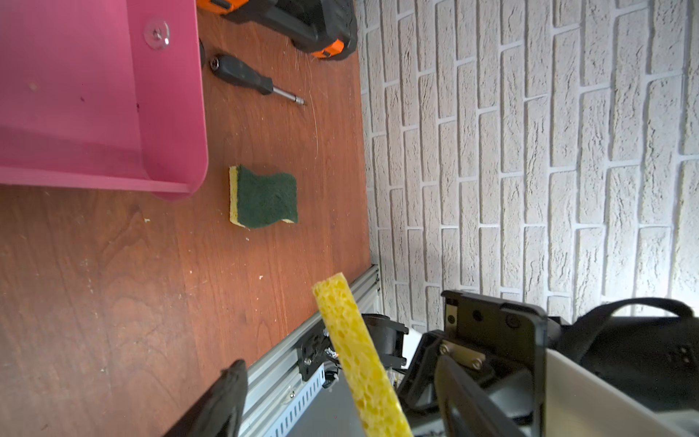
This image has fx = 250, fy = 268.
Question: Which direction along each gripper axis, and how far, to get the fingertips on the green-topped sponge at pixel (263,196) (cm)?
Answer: left 10.6 cm, down 2.6 cm and forward 24.2 cm

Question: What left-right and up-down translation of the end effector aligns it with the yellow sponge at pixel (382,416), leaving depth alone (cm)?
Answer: right 1.5 cm and down 1.9 cm

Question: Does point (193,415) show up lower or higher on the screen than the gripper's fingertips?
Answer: lower

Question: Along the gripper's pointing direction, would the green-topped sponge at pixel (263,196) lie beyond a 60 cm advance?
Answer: no

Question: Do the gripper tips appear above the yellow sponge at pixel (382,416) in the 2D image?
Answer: yes

